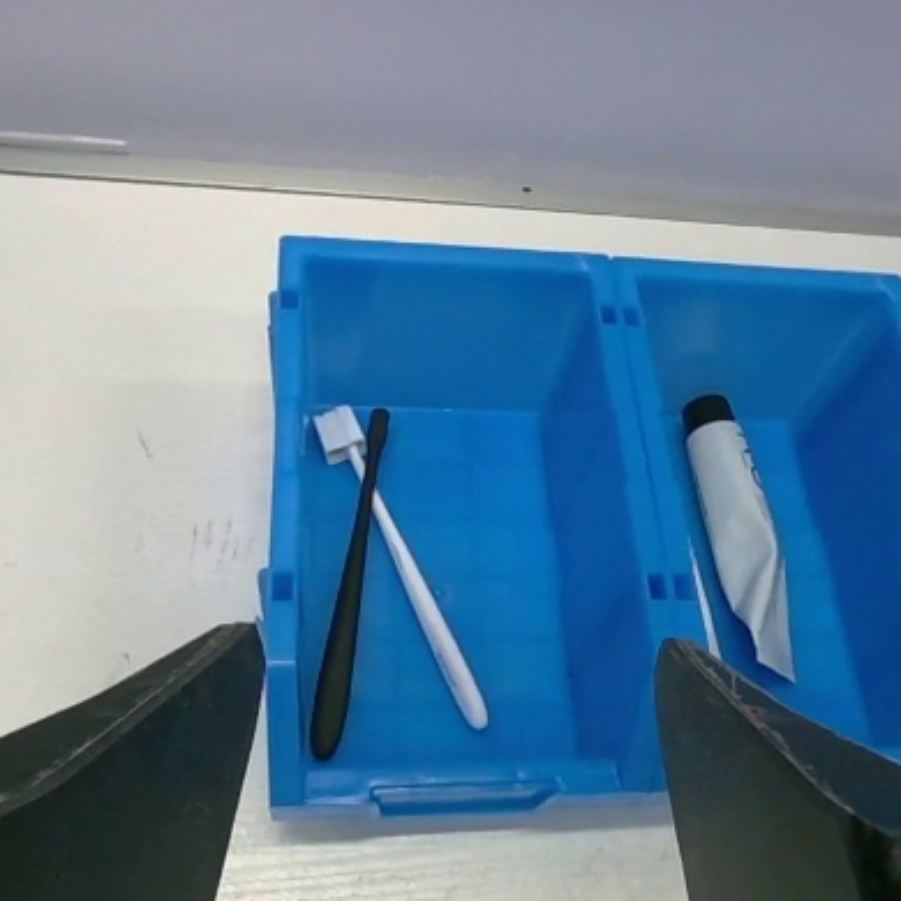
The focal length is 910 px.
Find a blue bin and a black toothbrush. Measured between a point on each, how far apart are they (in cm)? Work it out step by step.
Blue bin: at (486, 347), depth ≈ 45.2 cm
Black toothbrush: at (333, 689), depth ≈ 40.3 cm
Gap in the image plane ≈ 17.6 cm
Depth gap = 45.2 - 40.3 = 4.9 cm
Total distance = √(gap in the image plane² + depth gap²) = √(17.6² + 4.9²) = 18.3 cm
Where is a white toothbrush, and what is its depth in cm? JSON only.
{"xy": [338, 428], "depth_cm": 46.1}
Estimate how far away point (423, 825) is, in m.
0.398
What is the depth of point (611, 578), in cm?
37.9
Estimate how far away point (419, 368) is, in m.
0.462
